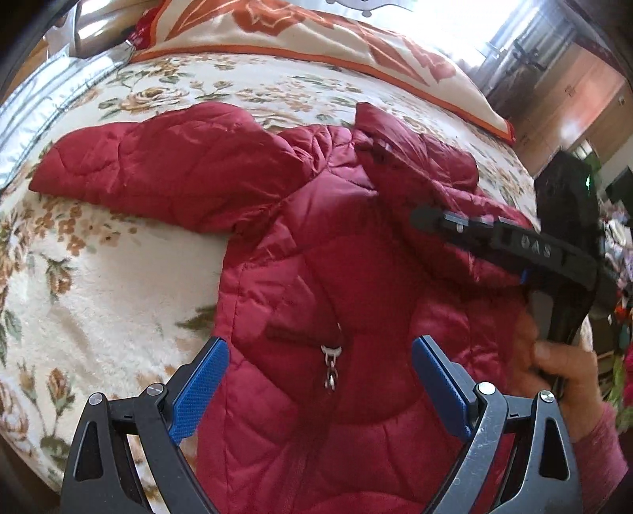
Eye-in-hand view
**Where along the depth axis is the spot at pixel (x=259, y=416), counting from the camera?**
0.142 m.

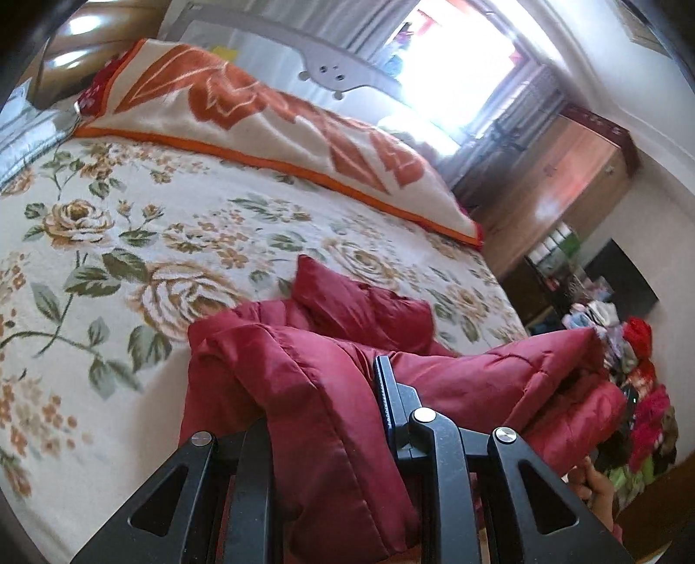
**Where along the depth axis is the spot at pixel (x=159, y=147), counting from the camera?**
0.414 m.

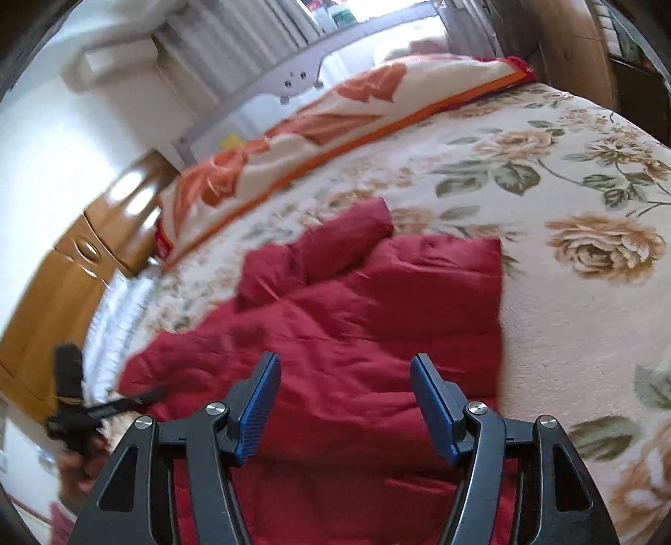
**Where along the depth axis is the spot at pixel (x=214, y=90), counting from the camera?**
1.500 m.

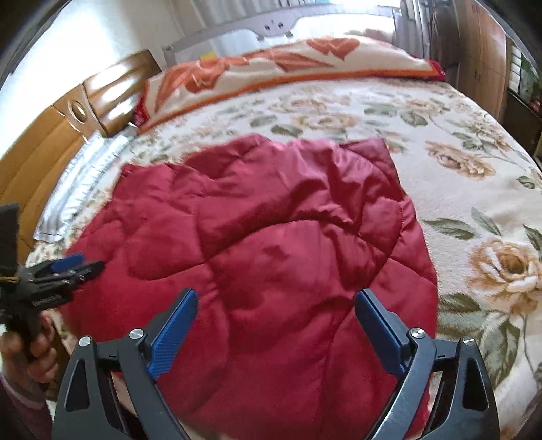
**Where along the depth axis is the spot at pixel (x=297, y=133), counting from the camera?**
0.411 m.

